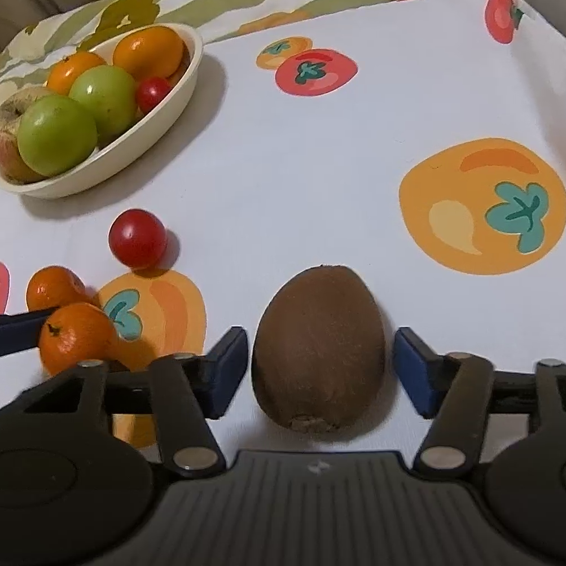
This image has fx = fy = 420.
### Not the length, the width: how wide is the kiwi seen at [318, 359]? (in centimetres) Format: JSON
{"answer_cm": 4}

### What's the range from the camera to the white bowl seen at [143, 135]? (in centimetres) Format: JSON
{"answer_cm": 24}

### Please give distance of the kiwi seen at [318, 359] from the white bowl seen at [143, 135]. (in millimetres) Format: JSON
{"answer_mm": 187}

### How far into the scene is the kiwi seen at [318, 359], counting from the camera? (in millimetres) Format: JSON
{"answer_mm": 126}

